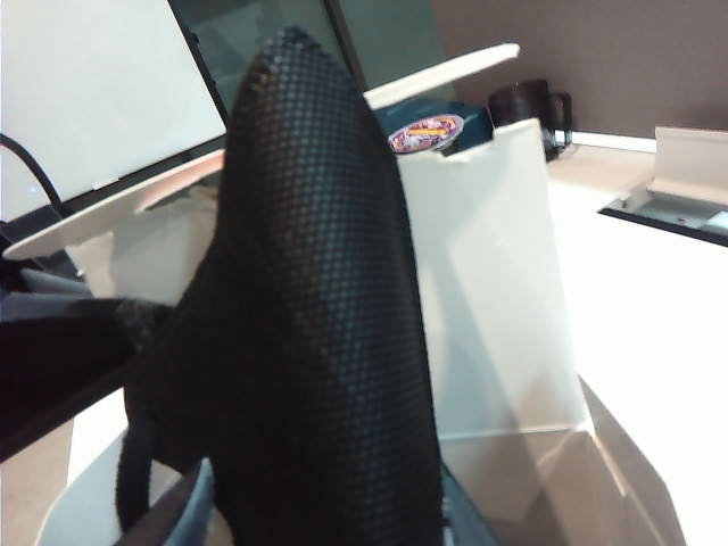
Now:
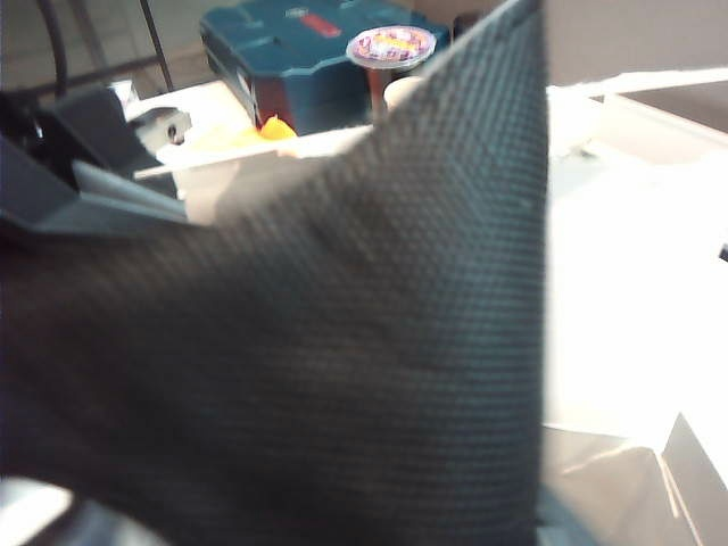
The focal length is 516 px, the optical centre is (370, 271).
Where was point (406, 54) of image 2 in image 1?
[437, 138]
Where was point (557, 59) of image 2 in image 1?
[601, 109]
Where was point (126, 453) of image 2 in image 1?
moved
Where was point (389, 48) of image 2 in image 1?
[421, 137]
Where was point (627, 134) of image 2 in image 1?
[691, 164]
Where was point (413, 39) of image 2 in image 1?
[443, 124]
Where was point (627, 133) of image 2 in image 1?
[691, 163]
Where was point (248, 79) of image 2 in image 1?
hidden
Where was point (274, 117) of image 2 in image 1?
hidden
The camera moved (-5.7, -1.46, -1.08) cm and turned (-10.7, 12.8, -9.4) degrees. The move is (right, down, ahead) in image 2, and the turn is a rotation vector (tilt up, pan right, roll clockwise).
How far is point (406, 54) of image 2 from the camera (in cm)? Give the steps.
Match in image 1: (437, 138)
Lens distortion: small
Without the rotation = (437, 138) rotated by (10.7, -12.8, 9.4) degrees = (352, 35)
Parallax in x = 352 - 406 = -54 px
Pixels from centre = 352 - 370 = -18 px
Depth = (focal length * move right - pixels from centre * move ahead) / parallax = (516 * (-5.7) - (-18) * (-1.08)) / (-54) = (-2941.2 - 19.44) / (-54) = -2960.64 / (-54) = 54.8 cm
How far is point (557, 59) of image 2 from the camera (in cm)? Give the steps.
Match in image 1: (601, 109)
Lens distortion: small
Without the rotation = (601, 109) rotated by (10.7, -12.8, 9.4) degrees = (515, 45)
Parallax in x = 515 - 557 = -42 px
Pixels from centre = 515 - 370 = 145 px
Depth = (focal length * move right - pixels from centre * move ahead) / parallax = (516 * (-5.7) - 145 * (-1.08)) / (-42) = (-2941.2 - (-156.6)) / (-42) = -2784.6 / (-42) = 66.3 cm
